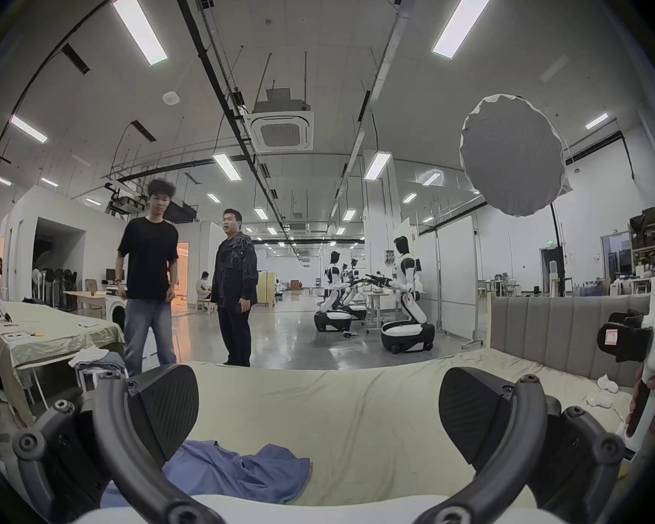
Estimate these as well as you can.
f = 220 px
depth to the spot at pixel (250,94):
396 centimetres
the spot at pixel (293,105) z distance from camera:
266 centimetres
line length the spot at pixel (243,304) to the spot at pixel (361,288):
390 centimetres
the spot at pixel (361,288) distance from lens:
540 centimetres
depth to the spot at pixel (326,174):
742 centimetres
the spot at pixel (143,207) distance from viewpoint:
560 centimetres
Euclidean the spot at pixel (143,207)–the spot at pixel (326,174):
678 centimetres
